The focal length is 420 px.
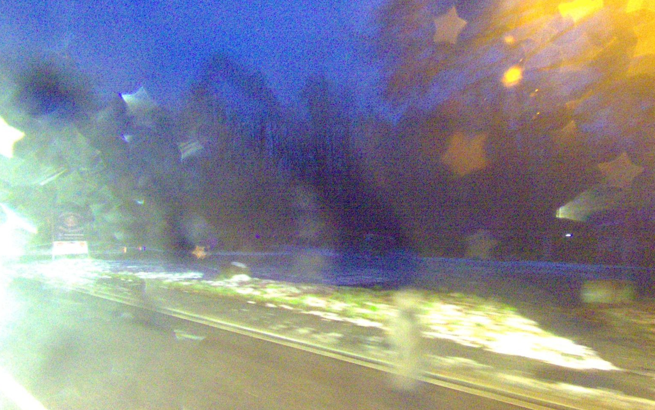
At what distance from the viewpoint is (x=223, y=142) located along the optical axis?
6038 cm

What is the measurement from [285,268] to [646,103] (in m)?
15.8

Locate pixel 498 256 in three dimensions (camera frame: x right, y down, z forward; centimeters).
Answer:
(1317, 384, 3215)

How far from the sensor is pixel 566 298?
10529 mm

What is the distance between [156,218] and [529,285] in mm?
44578

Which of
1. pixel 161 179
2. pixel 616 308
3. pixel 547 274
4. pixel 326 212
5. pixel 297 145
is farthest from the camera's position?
pixel 161 179

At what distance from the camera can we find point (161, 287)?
11719 millimetres

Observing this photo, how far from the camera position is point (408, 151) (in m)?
53.1

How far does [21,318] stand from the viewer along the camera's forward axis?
766 centimetres

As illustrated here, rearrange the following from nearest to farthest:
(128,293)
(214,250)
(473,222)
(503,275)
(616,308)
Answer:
(616,308) < (128,293) < (503,275) < (214,250) < (473,222)

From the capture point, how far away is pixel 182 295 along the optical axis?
10378mm

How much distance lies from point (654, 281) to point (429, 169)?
41746 millimetres

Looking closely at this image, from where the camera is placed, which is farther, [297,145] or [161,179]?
[161,179]

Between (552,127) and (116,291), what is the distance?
40.6 feet

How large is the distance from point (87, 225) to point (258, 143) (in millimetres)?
44744

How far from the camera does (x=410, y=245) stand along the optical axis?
1918 inches

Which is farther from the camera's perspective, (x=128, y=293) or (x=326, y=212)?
(x=326, y=212)

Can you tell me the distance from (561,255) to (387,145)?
86.0 ft

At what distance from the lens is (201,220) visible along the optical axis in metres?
41.7

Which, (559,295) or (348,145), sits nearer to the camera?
(559,295)

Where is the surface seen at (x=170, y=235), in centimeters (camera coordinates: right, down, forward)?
(-1614, 307, 4397)

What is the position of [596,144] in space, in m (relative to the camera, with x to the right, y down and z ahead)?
(8.00, -1.74, 12.53)

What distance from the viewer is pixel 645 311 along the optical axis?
7.53 metres
